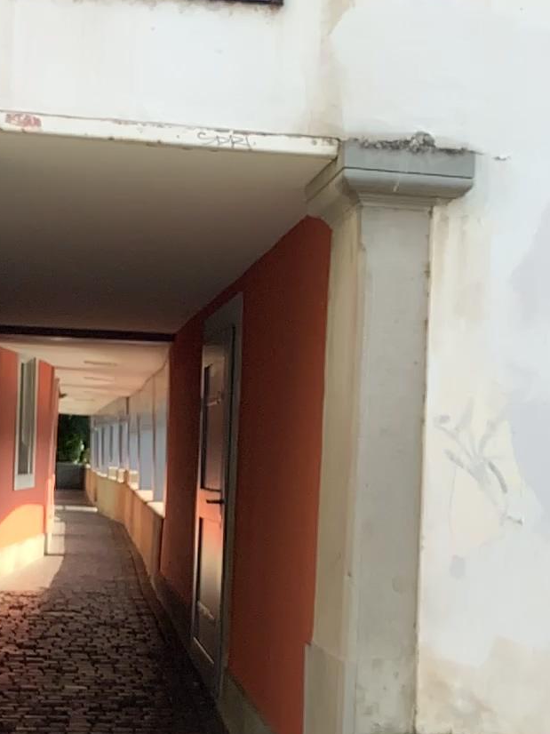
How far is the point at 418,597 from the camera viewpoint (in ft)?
13.3

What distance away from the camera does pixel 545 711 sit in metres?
4.06

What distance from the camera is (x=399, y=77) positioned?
4.17 m

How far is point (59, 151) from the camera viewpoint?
421 cm

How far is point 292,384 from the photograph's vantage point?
500cm

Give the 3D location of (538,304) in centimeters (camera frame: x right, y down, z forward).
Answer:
(77, -18, 419)

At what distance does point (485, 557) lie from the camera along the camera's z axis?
4.11 meters

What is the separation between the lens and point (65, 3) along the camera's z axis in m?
4.02

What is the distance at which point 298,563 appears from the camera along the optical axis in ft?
15.6

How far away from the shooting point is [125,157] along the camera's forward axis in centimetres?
426
